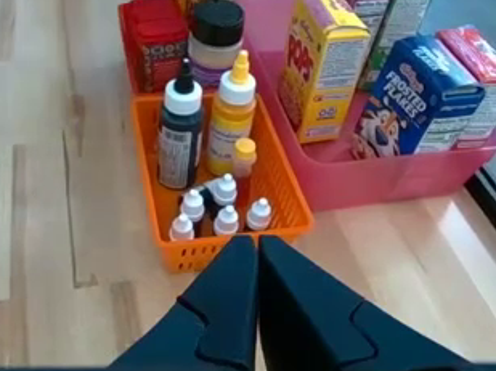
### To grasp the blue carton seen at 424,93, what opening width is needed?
8.1 cm.

